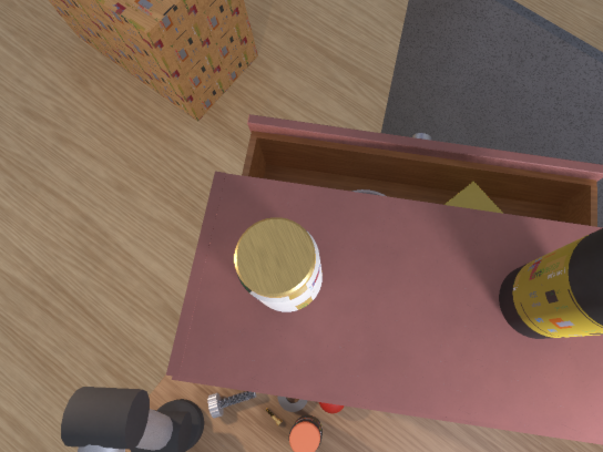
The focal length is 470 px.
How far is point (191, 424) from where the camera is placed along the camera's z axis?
3.177ft

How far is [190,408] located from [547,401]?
2.534 ft

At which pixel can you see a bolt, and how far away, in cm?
(227, 401), 101.3 cm

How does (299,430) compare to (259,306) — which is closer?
(259,306)

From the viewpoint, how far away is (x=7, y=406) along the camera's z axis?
74.45 inches

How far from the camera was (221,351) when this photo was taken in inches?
18.67

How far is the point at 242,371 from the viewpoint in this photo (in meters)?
0.468

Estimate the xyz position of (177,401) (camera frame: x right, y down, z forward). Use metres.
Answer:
(-0.257, 0.370, 1.019)

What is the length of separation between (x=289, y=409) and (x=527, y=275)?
2.415ft

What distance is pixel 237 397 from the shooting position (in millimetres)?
1013

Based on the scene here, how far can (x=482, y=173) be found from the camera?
55.0 centimetres

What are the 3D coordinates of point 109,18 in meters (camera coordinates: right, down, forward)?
(-0.674, -0.735, 1.713)

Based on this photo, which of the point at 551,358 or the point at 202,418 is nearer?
the point at 551,358

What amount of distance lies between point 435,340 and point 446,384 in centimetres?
4.3

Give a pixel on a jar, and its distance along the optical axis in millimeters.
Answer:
[279,264], 377 millimeters

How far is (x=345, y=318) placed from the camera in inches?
18.65

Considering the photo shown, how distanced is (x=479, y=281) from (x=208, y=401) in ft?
2.363

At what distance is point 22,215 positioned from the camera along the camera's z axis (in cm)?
209.5
